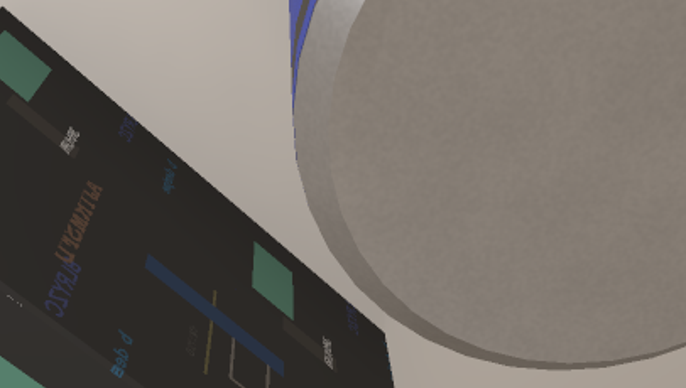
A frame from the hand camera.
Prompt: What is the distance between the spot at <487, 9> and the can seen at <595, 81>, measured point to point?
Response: 1.5 centimetres

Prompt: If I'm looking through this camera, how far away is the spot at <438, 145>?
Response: 11.2 centimetres

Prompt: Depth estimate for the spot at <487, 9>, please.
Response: 10.5 centimetres

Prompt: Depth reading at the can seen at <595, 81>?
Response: 11.0 centimetres

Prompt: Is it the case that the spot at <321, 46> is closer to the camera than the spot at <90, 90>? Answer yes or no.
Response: yes

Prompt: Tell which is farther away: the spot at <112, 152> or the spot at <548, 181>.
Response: the spot at <112, 152>

